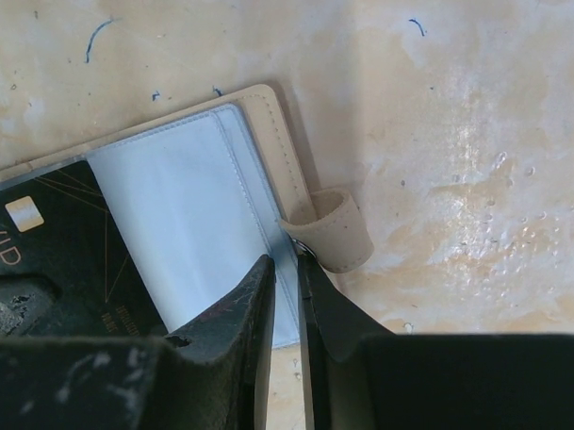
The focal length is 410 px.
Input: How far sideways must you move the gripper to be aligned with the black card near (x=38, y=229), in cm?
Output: 9.2 cm to the left
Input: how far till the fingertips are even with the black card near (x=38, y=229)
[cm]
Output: 1.0 cm
